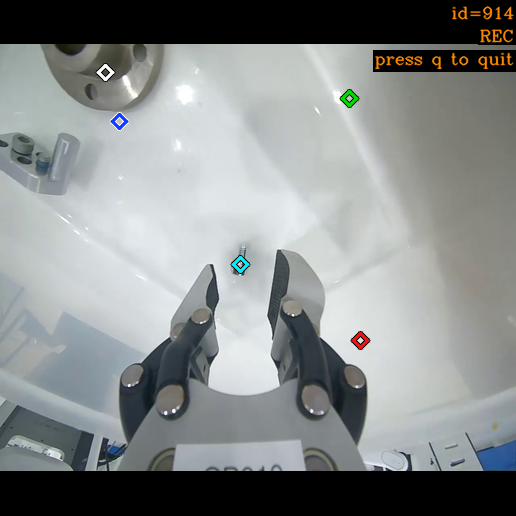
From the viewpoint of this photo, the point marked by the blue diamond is 10.3 cm away.
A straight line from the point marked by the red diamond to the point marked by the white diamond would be 30.0 cm long.
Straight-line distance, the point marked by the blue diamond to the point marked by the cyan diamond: 11.8 cm.
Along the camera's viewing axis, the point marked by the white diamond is 8.7 cm out.
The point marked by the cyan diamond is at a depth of 15.3 cm.
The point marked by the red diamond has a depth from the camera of 21.4 cm.
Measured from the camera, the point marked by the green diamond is 9.3 cm away.
